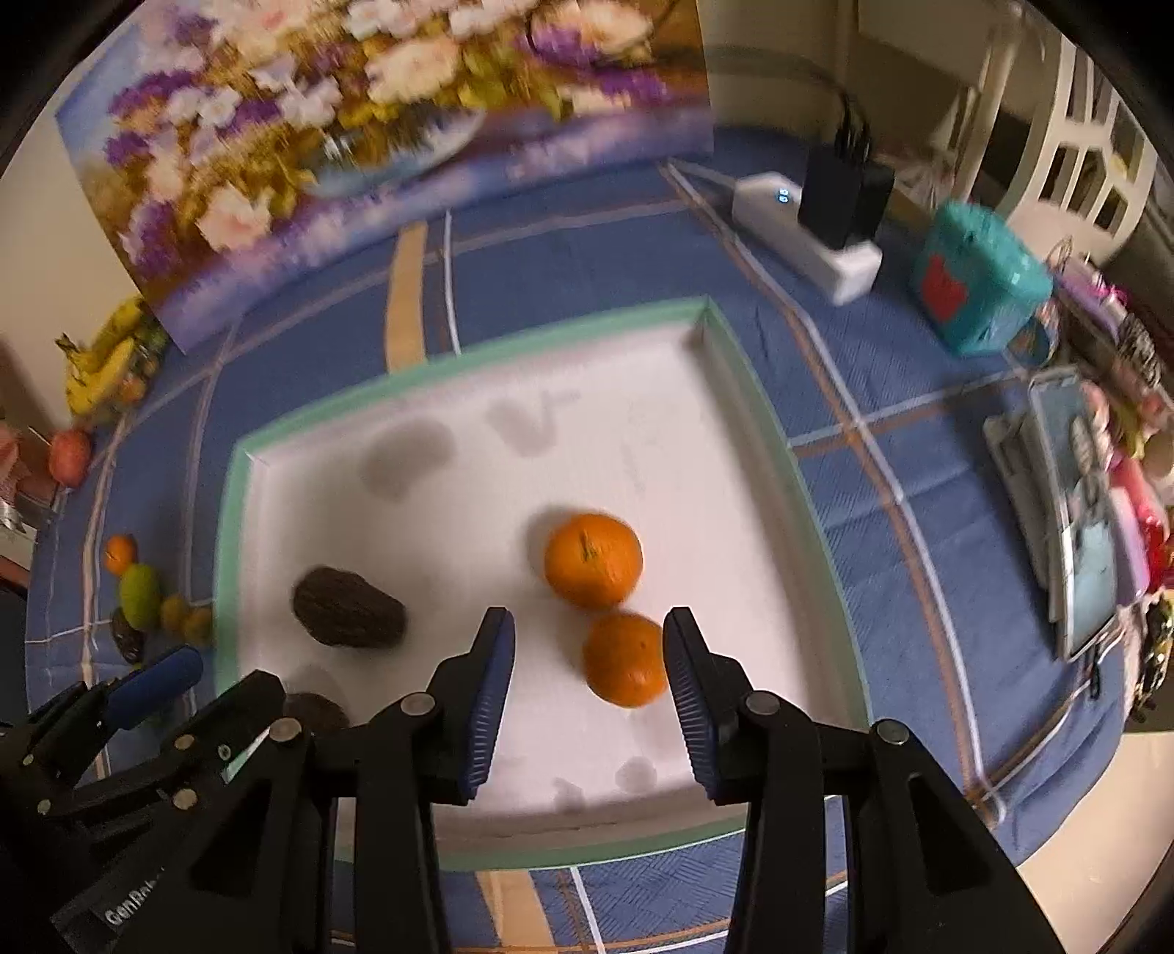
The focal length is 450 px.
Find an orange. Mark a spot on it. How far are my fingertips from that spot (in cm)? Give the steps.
Where the fingertips would meet: at (588, 627), depth ~ 12.9 cm
Orange: at (593, 564), depth ~ 16.4 cm
Forward = object depth - fingertip depth = 16.4 - 12.9 = 3.5 cm
Right of the fingertips ~ 0.2 cm
Down from the fingertips ~ -1.4 cm
Straight-line distance = sqrt(forward**2 + right**2 + down**2) = sqrt(3.5**2 + 0.2**2 + (-1.4)**2) = 3.8 cm
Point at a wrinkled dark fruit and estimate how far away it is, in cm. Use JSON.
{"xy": [340, 607], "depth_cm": 17.2}
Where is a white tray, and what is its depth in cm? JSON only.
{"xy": [434, 478], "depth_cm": 22.1}
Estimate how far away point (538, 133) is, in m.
0.281
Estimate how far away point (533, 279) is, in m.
0.265
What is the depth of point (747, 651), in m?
0.173
